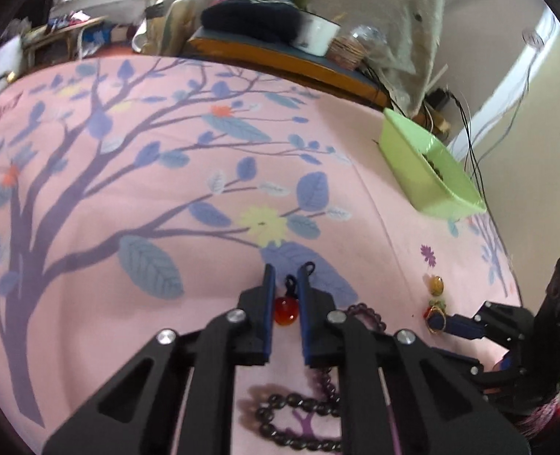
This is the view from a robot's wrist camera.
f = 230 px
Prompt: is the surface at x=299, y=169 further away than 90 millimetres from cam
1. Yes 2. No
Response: 1

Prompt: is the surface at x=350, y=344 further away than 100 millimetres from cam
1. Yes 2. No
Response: 2

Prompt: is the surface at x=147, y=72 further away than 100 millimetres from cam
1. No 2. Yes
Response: 2

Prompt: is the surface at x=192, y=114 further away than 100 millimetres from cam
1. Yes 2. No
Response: 1

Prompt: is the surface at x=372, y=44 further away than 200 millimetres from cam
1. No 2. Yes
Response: 2

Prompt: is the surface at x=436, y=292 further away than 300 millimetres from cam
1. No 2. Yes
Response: 1

